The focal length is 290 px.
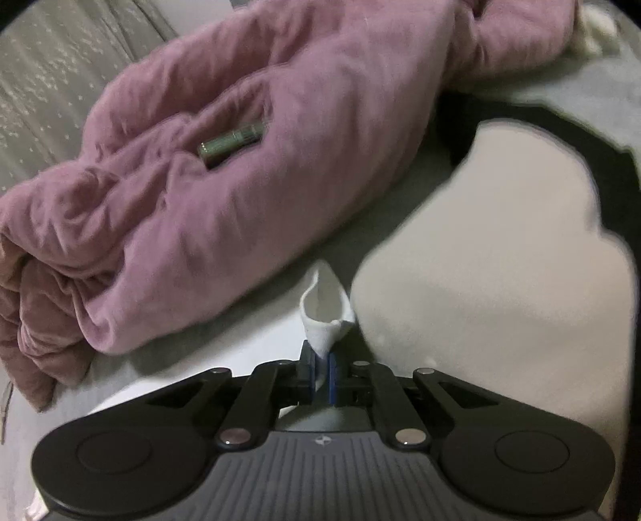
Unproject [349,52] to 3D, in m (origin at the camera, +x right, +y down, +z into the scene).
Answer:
(0.018, -0.148, 0.155)

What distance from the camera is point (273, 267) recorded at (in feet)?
0.627

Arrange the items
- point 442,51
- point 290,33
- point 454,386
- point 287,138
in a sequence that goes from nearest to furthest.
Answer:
point 454,386, point 287,138, point 442,51, point 290,33

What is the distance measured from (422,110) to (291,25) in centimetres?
26.7

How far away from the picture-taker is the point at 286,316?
0.204 m

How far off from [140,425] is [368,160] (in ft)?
0.597

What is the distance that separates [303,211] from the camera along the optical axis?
0.171 m

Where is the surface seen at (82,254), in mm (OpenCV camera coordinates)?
(-198, -18, 186)

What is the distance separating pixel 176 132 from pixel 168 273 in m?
0.285

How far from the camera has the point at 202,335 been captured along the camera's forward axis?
230 mm

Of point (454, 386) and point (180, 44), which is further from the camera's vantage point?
point (180, 44)

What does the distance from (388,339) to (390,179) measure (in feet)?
0.461

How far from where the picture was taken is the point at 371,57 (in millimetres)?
157

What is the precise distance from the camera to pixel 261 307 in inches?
8.62

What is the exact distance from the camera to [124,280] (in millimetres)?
168

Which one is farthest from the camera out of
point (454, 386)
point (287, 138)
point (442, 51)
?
point (442, 51)

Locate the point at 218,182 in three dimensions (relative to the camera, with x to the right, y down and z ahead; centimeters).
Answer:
(-6.1, -5.4, 16.0)

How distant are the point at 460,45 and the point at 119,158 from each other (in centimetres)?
47.3

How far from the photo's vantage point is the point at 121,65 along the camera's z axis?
1.438 meters

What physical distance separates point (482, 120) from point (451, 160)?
0.049 meters

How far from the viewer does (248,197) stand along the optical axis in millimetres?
153

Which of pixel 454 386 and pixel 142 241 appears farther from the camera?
pixel 142 241

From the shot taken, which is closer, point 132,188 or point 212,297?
point 212,297
